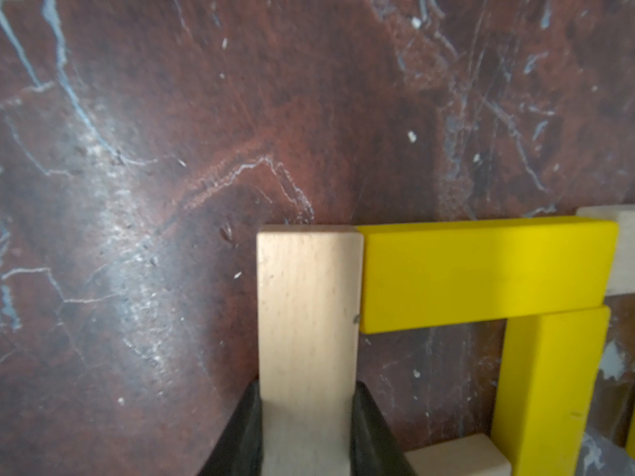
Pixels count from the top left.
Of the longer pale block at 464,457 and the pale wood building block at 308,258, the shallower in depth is the pale wood building block.
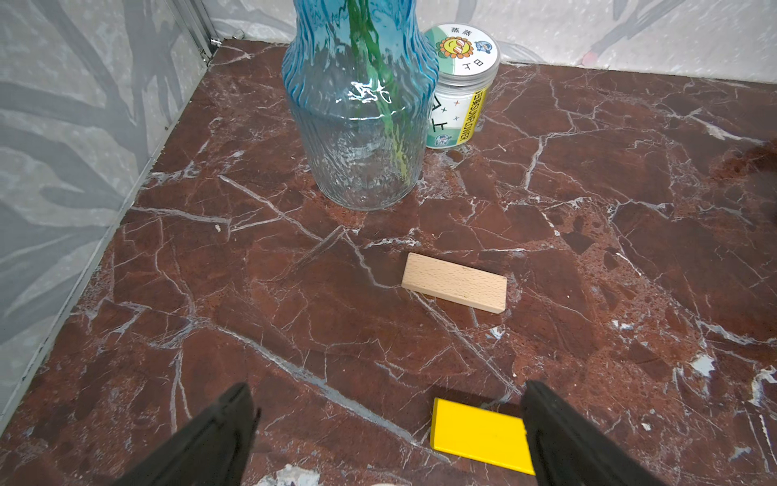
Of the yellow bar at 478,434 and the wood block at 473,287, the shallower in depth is the yellow bar.
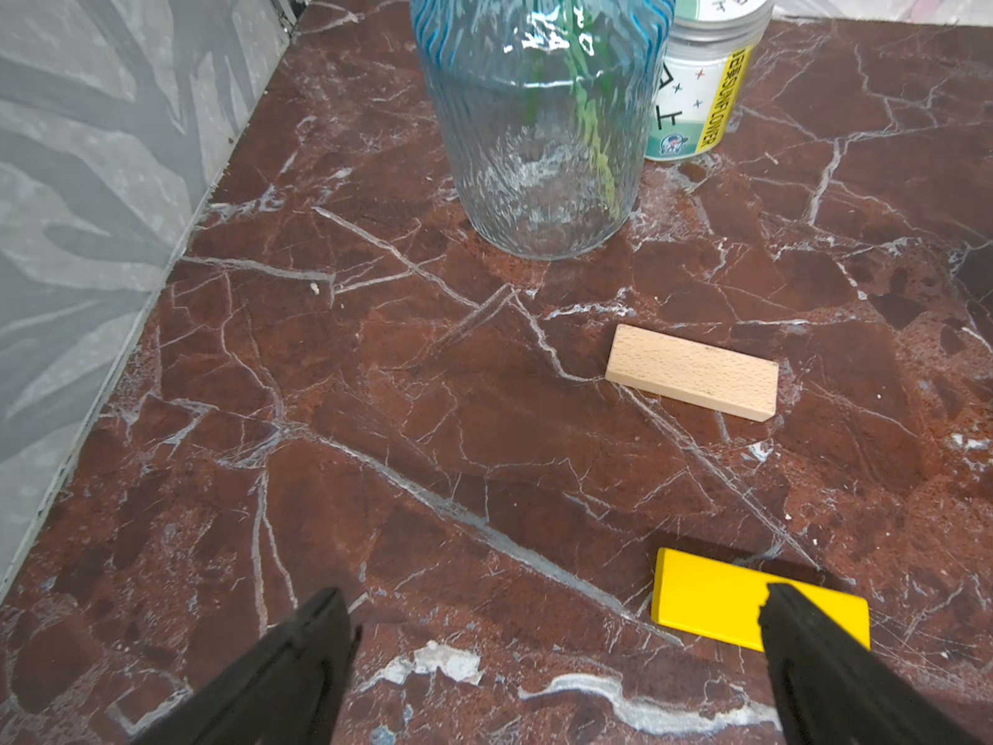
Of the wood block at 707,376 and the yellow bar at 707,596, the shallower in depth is the yellow bar.
